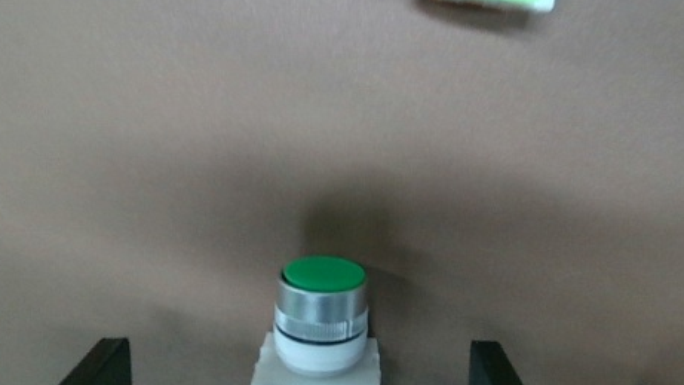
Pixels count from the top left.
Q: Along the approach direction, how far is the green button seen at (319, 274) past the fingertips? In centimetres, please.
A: 0.6 cm
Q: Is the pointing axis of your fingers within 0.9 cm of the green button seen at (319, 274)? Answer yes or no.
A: No
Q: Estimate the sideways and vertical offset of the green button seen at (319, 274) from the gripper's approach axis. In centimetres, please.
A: 0.5 cm right and 2.1 cm up
